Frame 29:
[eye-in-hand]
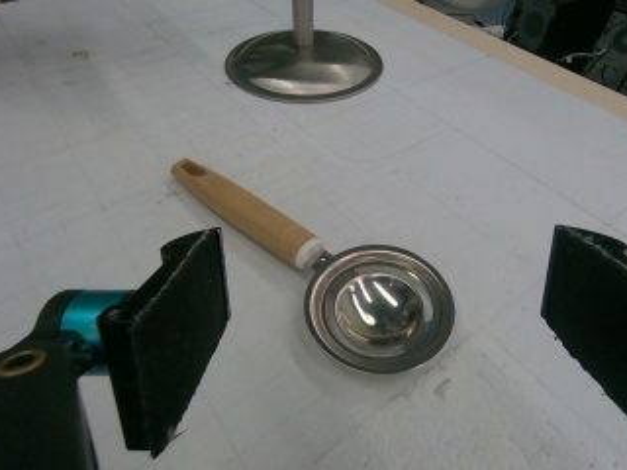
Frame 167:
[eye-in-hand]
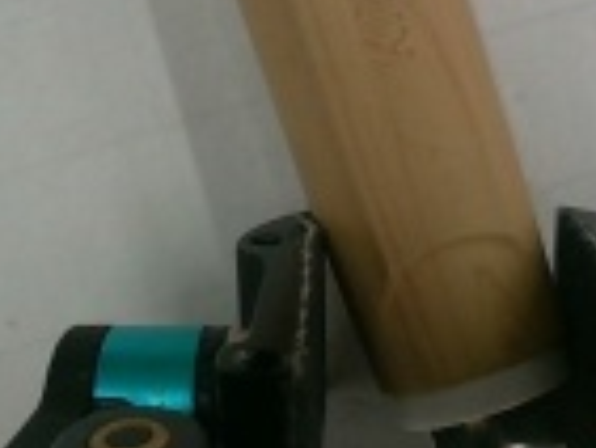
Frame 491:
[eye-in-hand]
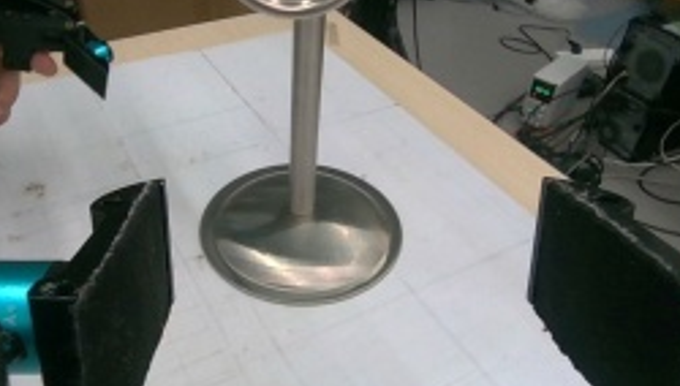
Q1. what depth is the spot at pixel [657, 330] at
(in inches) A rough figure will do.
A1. roughly 3in

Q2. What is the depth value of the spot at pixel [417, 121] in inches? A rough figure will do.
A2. roughly 22in

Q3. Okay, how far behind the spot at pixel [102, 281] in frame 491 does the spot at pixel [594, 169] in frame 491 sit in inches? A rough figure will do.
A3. roughly 59in

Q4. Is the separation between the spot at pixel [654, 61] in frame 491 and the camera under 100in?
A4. yep

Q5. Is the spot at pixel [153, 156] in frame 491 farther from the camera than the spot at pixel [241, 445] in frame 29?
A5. yep

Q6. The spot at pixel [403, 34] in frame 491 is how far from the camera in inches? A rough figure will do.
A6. roughly 87in

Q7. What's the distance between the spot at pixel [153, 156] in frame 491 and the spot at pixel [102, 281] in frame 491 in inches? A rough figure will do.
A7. roughly 17in

